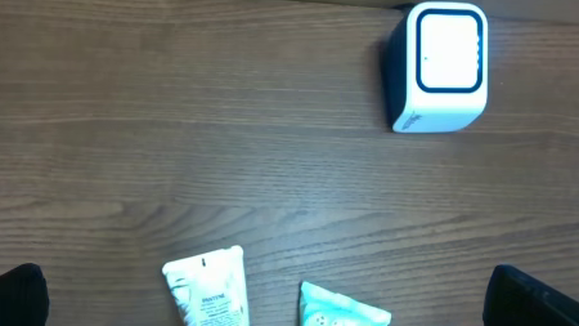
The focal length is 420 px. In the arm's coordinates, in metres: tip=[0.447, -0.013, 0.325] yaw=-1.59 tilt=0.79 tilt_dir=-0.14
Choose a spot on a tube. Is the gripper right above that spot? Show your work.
Tube: pixel (203, 276)
Spot straight below the gripper: (214, 283)
Error right in the image ~ -0.010 m
Error up in the image ~ 0.006 m
Image right, in the arm's axes = (cos(yaw), sin(yaw)) = (cos(-1.59), sin(-1.59)) = (-0.019, -1.000)
Image up, in the arm's axes = (-sin(yaw), cos(yaw)) = (1.000, -0.019)
Move = error right * image right + error up * image up = -0.010 * (-0.019, -1.000) + 0.006 * (1.000, -0.019) = (0.006, 0.010) m
Target = tip + move = (0.447, -0.013) + (0.006, 0.010) = (0.453, -0.003) m
Length of the move = sqrt(0.006**2 + 0.010**2) = 0.012 m
Lined up (within 0.02 m)? 0.012 < 0.02, so yes
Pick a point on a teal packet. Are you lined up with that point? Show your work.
Teal packet: pixel (344, 325)
Spot straight below the gripper: (214, 283)
Error right in the image ~ 0.122 m
Error up in the image ~ -0.037 m
Image right, in the arm's axes = (cos(yaw), sin(yaw)) = (cos(-1.59), sin(-1.59)) = (-0.019, -1.000)
Image up, in the arm's axes = (-sin(yaw), cos(yaw)) = (1.000, -0.019)
Move = error right * image right + error up * image up = 0.122 * (-0.019, -1.000) + (-0.037) * (1.000, -0.019) = (-0.039, -0.121) m
Target = tip + move = (0.447, -0.013) + (-0.039, -0.121) = (0.408, -0.134) m
Length of the move = sqrt((-0.039)**2 + (-0.121)**2) = 0.127 m
Lined up (within 0.02 m)? 0.127 >= 0.02, so no
